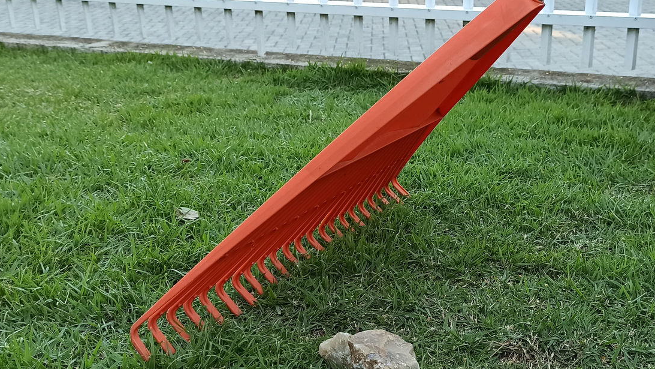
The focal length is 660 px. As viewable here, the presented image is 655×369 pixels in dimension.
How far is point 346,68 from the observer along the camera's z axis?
165 inches

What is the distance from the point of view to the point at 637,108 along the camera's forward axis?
3292 mm

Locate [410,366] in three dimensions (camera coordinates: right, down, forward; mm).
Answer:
(180, 390, 1385)

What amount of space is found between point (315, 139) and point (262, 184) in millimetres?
552

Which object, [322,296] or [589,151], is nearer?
[322,296]

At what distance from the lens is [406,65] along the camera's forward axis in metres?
4.28

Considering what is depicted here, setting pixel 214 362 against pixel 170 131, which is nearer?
pixel 214 362

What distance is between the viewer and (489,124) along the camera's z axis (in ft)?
10.1

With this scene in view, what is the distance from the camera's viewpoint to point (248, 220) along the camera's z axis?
135 centimetres

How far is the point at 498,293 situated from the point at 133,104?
8.36 ft

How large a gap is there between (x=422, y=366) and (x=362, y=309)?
0.28 metres

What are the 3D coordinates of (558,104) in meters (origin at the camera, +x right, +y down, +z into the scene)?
(1.24, -0.43, 3.43)

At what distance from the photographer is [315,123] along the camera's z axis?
10.8ft

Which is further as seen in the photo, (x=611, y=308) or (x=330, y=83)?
(x=330, y=83)

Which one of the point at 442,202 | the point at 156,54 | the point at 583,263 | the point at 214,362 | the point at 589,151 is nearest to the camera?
the point at 214,362

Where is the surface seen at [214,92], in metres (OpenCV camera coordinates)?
(-0.65, -0.53, 3.90)

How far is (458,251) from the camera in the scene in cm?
195

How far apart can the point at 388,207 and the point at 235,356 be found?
87 cm

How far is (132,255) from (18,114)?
6.34 ft

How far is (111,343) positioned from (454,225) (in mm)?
1113

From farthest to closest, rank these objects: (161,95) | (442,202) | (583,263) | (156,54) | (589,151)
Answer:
(156,54), (161,95), (589,151), (442,202), (583,263)

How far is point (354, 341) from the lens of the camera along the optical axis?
145 cm

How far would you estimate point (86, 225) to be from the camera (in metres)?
2.16
